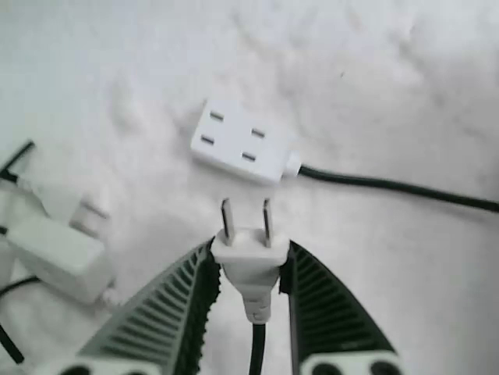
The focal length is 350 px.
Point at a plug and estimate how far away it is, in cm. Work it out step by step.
Pixel: (250, 254)
Opposite edges: (211, 249), (279, 266)
Apparent size = sqrt((279 - 211)^2 + (266 - 249)^2) = 70 px
Physical size: about 2.3 cm
Distance from the camera = focal length * physical size / apparent size = 350 * 2.3 / 70 = 11.5 cm
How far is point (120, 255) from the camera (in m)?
0.192
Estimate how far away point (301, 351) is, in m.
0.085
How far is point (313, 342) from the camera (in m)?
0.087
